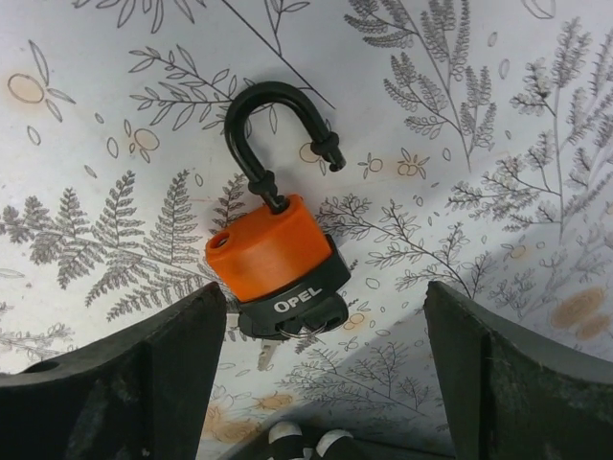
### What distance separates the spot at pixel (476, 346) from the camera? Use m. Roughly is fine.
0.09 meters

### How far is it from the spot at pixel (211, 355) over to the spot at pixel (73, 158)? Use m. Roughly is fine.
0.08 meters

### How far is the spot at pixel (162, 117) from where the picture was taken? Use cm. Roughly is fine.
13 centimeters

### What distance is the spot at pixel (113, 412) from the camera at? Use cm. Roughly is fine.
7 centimeters

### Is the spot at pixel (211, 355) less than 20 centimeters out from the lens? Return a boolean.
true

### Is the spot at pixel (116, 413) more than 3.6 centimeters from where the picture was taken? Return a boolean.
true

